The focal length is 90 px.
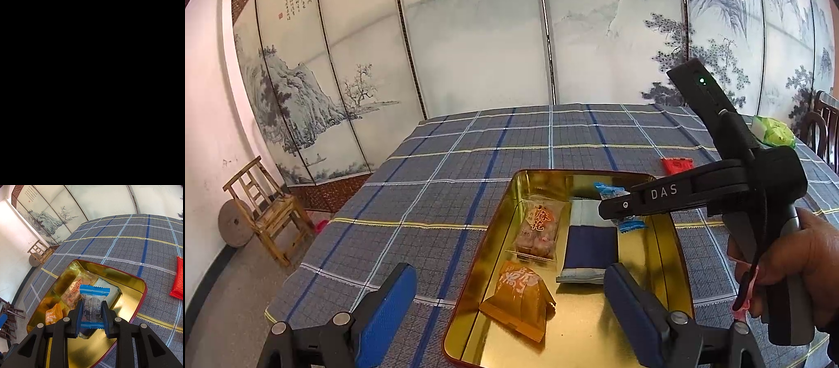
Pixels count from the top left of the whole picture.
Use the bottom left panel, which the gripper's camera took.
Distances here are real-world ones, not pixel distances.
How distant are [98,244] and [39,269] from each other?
2574mm

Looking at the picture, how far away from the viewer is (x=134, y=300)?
0.138 m

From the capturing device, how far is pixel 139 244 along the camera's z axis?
21.0 cm

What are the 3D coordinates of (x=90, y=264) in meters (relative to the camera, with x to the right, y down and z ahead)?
(-0.002, -0.026, 0.181)

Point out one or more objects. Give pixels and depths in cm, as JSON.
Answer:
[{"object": "gold tin", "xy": [136, 282], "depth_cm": 12.0}]

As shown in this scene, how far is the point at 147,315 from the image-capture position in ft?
0.366

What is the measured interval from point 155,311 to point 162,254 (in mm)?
144

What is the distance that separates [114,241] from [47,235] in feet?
5.505

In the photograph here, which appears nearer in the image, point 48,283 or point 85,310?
point 85,310

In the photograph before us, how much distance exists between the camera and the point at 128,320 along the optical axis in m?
0.123

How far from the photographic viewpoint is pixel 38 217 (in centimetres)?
100.0

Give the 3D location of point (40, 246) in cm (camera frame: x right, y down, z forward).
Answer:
(-125.0, -77.2, 180.0)

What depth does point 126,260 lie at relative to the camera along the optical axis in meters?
0.200

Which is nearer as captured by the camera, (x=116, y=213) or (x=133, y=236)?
(x=133, y=236)

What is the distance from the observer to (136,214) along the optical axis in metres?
0.349

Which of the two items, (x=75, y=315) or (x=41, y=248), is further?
(x=41, y=248)

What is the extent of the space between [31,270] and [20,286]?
0.696 m

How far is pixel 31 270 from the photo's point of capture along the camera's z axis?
245.1cm
